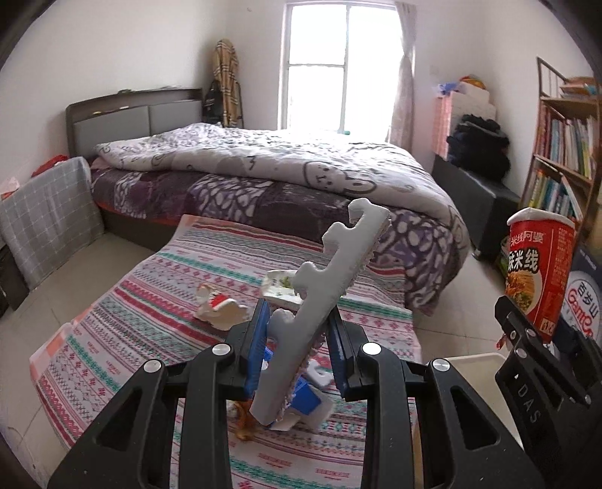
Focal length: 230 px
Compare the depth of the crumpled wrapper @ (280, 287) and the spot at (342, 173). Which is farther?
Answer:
spot at (342, 173)
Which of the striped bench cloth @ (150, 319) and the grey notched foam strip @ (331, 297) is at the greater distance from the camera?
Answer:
striped bench cloth
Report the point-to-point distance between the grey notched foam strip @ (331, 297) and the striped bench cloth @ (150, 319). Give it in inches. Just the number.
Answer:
14.9
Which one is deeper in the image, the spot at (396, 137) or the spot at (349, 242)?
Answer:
spot at (396, 137)
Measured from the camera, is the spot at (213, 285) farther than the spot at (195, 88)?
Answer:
no
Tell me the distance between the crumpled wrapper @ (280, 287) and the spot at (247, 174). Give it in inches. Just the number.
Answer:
17.5
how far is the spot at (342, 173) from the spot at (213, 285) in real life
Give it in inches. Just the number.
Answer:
17.5
